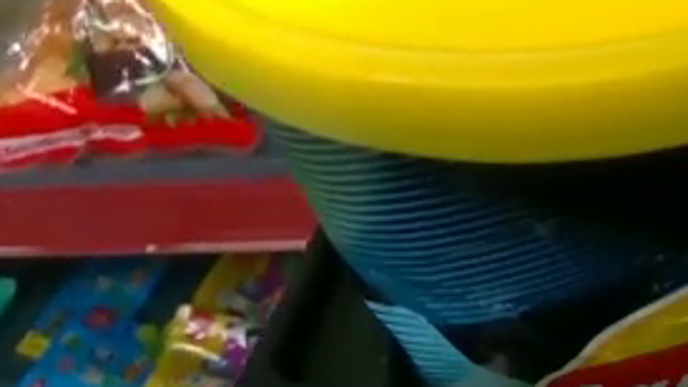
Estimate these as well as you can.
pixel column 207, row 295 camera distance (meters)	0.890
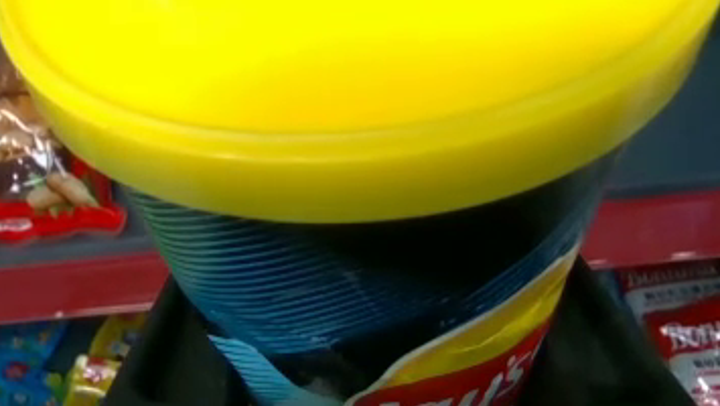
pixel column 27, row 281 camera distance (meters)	0.411
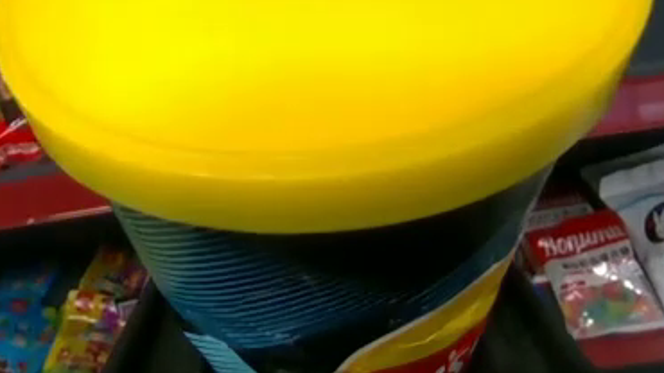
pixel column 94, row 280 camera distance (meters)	0.885
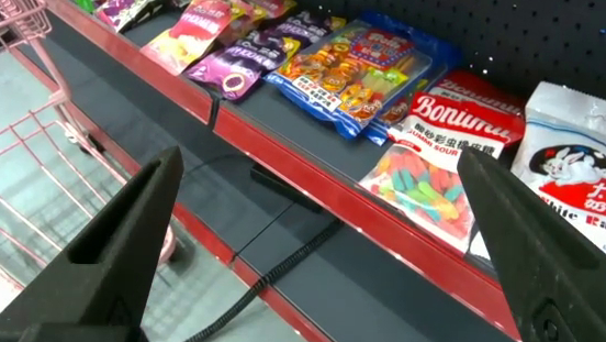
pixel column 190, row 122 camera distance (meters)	1.059
